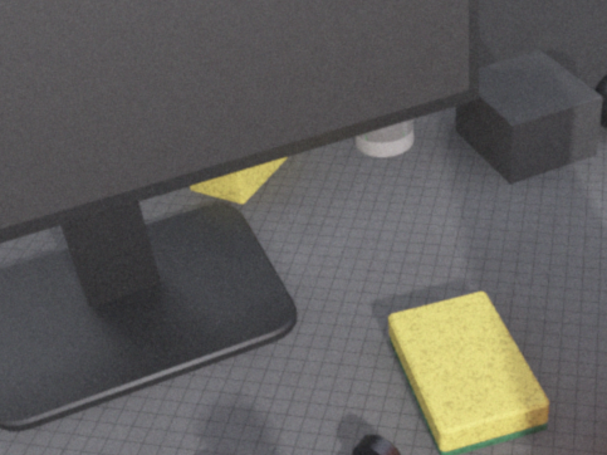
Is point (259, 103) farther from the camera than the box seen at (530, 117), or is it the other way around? The box seen at (530, 117).
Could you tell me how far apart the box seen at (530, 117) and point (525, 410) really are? 28.0 cm.
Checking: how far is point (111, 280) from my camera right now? 70.9 cm.
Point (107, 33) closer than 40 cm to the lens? No.
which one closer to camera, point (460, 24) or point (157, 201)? Point (460, 24).
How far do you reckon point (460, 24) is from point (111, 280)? 31.4 cm.
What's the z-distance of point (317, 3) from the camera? 63.1 cm.
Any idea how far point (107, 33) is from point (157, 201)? 25.5 cm.
